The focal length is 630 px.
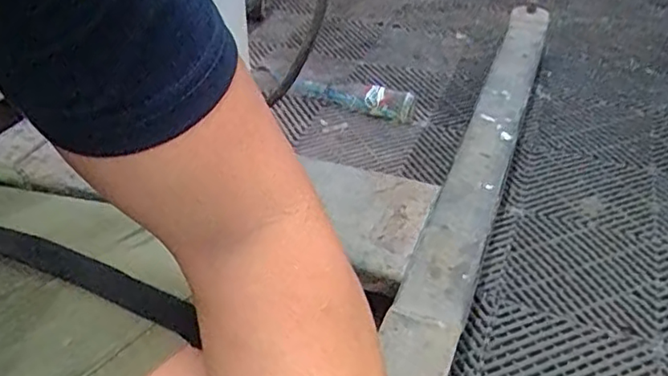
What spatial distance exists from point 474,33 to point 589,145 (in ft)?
1.512

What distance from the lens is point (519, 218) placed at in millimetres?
987

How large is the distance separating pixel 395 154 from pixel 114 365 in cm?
79.9

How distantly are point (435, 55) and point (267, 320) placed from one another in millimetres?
1239

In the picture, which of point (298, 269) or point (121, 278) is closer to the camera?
point (298, 269)

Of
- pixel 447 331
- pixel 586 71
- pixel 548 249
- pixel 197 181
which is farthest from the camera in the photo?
pixel 586 71

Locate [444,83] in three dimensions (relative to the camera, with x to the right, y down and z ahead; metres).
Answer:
(0.236, -0.222, 1.336)

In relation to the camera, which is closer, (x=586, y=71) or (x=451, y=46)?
(x=586, y=71)

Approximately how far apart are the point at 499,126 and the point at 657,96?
0.569 m

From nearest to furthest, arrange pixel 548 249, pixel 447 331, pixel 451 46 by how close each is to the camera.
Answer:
pixel 447 331 → pixel 548 249 → pixel 451 46

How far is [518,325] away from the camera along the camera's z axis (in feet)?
2.635

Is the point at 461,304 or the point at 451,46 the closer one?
the point at 461,304

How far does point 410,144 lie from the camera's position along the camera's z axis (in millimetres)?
1153

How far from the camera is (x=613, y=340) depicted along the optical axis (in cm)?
79.9

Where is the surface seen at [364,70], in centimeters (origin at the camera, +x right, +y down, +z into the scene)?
(6.6, -25.9, 137.8)

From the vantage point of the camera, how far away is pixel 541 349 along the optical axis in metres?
0.775

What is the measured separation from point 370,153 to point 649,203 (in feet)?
1.562

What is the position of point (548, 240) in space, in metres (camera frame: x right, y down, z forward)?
(0.324, 0.079, 0.943)

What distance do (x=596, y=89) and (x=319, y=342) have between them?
1.235m

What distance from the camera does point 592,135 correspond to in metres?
1.198

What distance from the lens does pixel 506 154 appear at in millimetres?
929

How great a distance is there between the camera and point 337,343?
1.088 feet

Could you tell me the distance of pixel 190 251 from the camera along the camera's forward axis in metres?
0.329
